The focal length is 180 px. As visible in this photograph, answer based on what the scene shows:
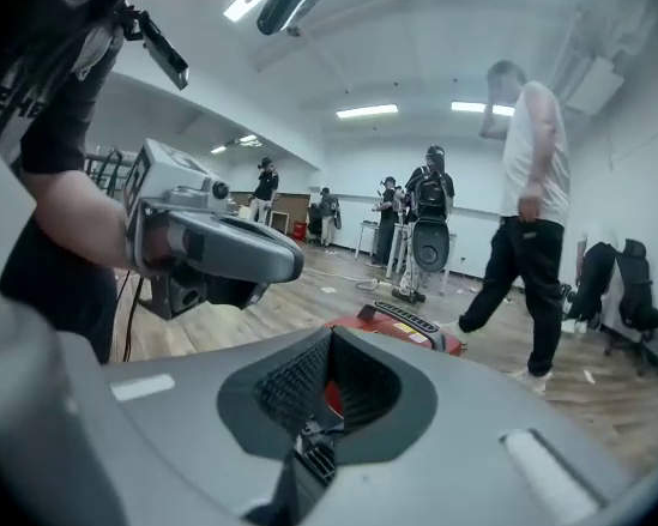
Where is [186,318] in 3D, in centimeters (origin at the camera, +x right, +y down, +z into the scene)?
(-74.3, 30.6, 80.8)

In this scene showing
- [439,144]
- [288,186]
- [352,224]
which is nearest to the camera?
[439,144]

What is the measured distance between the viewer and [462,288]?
252.6 cm

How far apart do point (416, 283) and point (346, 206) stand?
11.760ft

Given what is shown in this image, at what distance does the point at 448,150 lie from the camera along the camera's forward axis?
3197mm

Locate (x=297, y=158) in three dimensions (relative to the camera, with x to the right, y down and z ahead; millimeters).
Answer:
(-844, -2737, 4283)

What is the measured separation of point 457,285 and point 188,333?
132.61 inches

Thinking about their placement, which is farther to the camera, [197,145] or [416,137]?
[197,145]

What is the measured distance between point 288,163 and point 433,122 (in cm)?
462.1

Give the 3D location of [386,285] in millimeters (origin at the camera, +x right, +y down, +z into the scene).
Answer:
(693, 284, 2143)

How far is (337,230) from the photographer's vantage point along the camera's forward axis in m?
5.157

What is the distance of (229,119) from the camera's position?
2445mm

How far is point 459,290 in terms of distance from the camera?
2339mm

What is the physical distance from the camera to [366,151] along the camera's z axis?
4.269m

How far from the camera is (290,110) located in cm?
338.4

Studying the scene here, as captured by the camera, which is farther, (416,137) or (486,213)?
(416,137)

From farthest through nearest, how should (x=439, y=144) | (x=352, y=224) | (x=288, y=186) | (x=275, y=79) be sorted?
1. (x=288, y=186)
2. (x=352, y=224)
3. (x=439, y=144)
4. (x=275, y=79)

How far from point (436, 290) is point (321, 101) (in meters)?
4.615

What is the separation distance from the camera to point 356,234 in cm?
484.8

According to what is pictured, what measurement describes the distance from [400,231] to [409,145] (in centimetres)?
270.0

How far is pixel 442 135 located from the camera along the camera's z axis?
3185 mm

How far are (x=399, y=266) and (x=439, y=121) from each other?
3324 mm

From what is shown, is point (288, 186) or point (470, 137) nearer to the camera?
point (470, 137)
